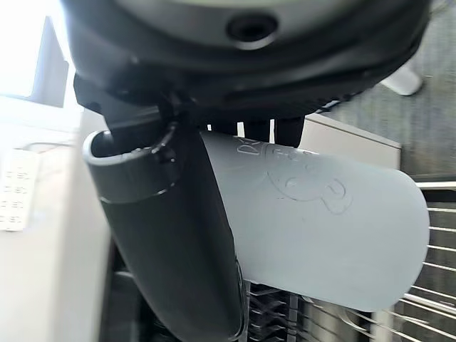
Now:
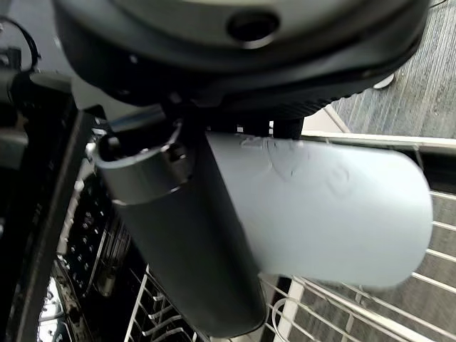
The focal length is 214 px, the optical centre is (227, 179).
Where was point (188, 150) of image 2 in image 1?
on the gripper
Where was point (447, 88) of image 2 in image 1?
out of view
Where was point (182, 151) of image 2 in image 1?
on the gripper
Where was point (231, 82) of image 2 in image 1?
on the gripper
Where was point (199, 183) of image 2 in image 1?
on the gripper
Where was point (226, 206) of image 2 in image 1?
on the gripper
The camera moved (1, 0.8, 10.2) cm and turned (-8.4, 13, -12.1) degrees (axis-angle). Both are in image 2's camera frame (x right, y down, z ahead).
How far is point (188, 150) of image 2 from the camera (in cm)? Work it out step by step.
Same point in image 1: it moves with the camera, so can't triangulate
Estimated depth ≈ 5.5 cm
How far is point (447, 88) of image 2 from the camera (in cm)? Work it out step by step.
Same point in image 1: out of view, so can't triangulate
Estimated depth ≈ 51.0 cm
